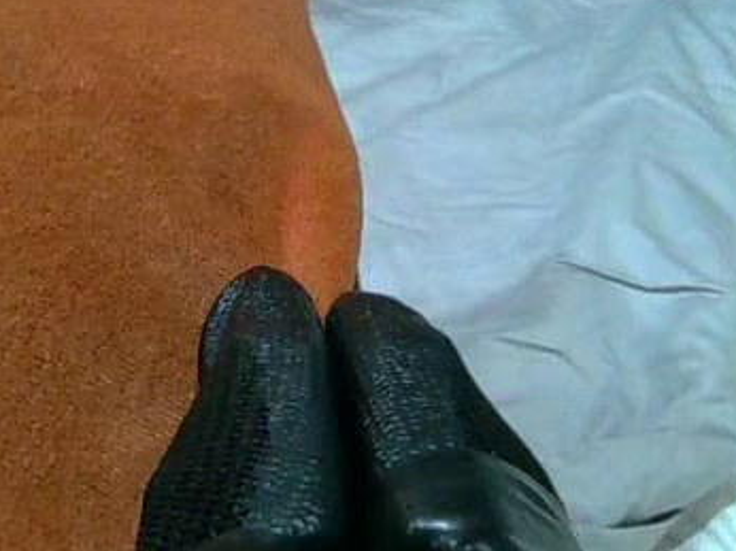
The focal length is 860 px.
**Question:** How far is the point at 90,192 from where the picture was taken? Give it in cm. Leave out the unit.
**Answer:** 11.2

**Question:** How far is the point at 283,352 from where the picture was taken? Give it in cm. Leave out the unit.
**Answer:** 7.4

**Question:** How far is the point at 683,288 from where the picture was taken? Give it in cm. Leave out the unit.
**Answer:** 47.7

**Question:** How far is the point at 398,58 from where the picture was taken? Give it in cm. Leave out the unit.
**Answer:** 73.4

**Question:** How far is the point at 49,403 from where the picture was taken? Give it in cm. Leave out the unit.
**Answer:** 9.3

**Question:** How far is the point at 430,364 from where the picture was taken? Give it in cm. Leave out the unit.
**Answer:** 7.5

